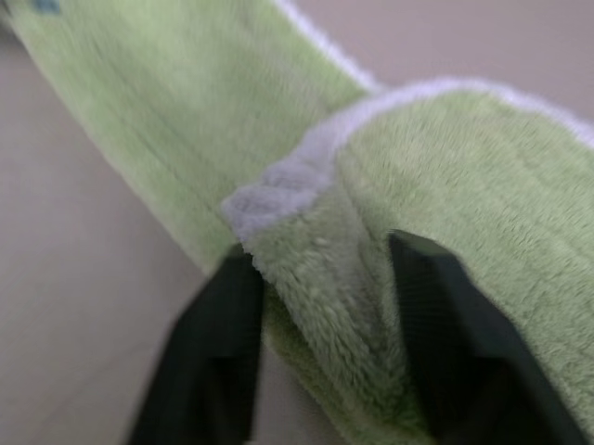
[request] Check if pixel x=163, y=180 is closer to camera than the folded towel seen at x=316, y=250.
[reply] No
